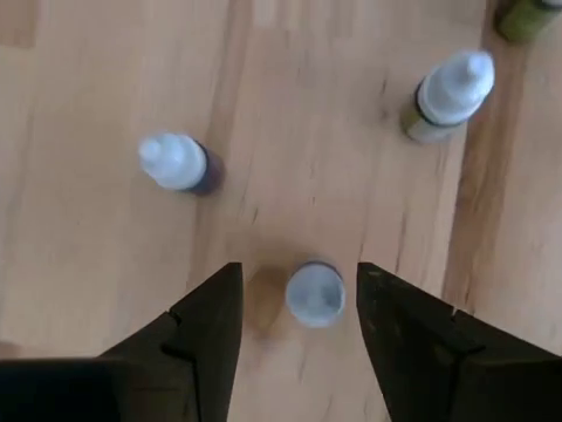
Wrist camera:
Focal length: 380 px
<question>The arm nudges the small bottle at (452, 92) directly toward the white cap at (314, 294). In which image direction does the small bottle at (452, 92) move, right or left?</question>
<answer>left</answer>
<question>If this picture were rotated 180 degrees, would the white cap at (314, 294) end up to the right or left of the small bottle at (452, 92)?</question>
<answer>right</answer>
